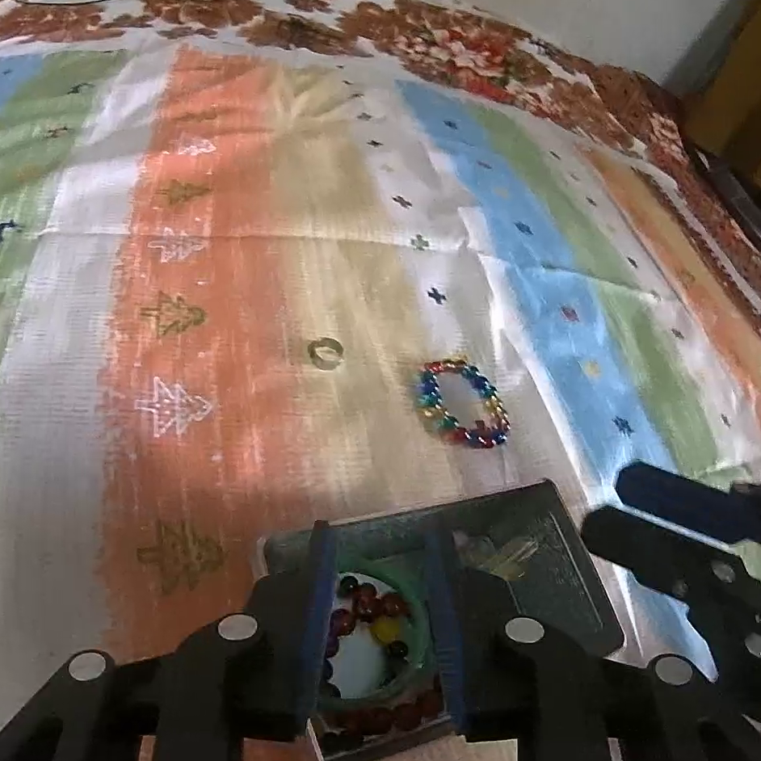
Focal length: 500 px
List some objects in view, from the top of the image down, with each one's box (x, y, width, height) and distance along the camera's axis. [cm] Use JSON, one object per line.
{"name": "small green ring", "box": [307, 337, 37, 34], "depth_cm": 30.7}
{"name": "colorful bead bracelet", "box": [418, 357, 93, 91], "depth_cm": 31.6}

